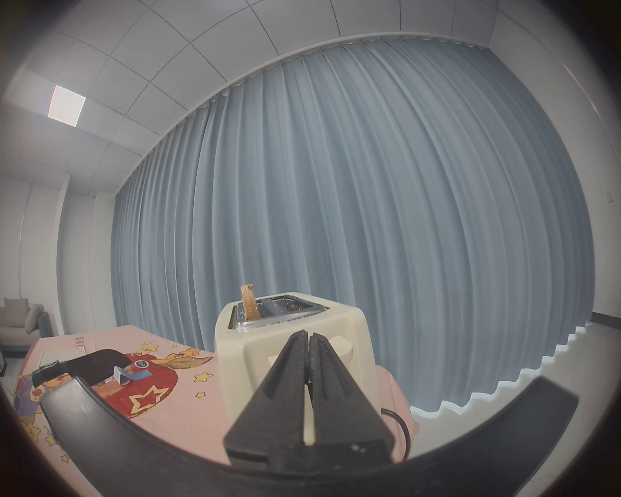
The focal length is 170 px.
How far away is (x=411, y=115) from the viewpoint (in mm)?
700

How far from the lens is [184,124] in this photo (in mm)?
1362

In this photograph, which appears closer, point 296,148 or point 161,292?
point 296,148

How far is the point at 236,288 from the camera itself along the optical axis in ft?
3.175

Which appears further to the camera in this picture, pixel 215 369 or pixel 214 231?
pixel 214 231

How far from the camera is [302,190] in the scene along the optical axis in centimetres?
84.9

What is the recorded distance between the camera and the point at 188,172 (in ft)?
3.886

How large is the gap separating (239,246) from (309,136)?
77.6cm

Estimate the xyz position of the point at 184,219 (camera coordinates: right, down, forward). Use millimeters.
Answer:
(-993, -229, 1125)

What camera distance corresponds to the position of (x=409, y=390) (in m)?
0.650

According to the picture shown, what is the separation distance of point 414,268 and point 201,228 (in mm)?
1297

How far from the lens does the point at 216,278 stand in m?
0.969

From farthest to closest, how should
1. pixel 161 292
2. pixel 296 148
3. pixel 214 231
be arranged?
1. pixel 161 292
2. pixel 214 231
3. pixel 296 148

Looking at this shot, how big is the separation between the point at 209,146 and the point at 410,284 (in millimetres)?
1683

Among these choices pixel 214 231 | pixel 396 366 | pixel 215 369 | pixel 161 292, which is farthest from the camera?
pixel 161 292

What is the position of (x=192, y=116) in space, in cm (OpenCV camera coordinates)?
(-133.0, -148.6, 133.8)

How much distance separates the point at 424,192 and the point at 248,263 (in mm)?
973

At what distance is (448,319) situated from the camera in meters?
0.608

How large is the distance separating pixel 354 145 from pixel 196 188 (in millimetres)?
1135

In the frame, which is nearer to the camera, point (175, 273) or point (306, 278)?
point (306, 278)

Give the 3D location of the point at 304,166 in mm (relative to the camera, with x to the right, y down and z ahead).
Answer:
(-35, -457, 879)

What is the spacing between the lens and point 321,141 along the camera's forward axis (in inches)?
33.20

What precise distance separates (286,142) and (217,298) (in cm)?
105.6
